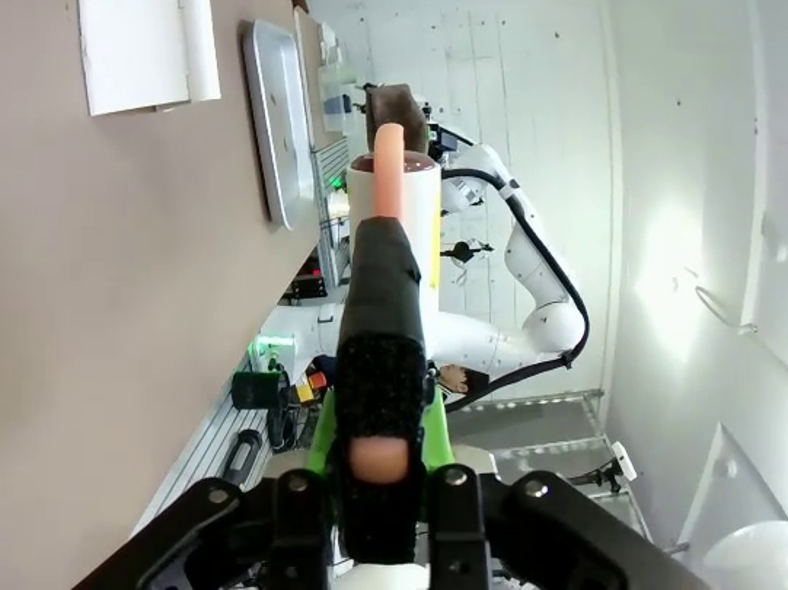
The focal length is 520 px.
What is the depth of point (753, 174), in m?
1.951
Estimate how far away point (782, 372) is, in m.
1.700
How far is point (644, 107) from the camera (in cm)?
315.8
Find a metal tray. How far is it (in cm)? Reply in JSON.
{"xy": [277, 57], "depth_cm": 98.4}
